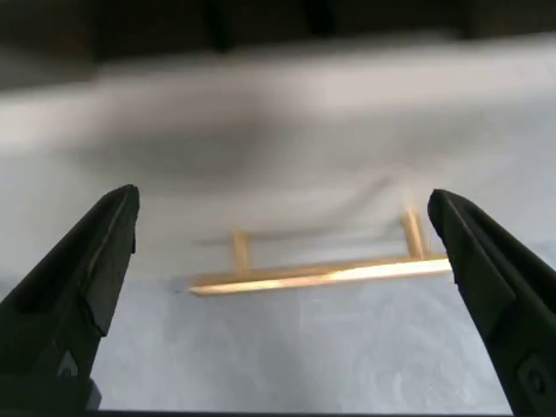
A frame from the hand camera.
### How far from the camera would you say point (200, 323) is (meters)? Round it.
0.58 m

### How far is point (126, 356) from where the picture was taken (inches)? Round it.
22 in

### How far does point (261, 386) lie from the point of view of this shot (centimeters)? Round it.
55 cm

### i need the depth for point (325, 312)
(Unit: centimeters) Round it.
58 cm

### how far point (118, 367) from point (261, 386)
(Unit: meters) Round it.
0.21 m

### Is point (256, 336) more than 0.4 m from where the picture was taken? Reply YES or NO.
YES

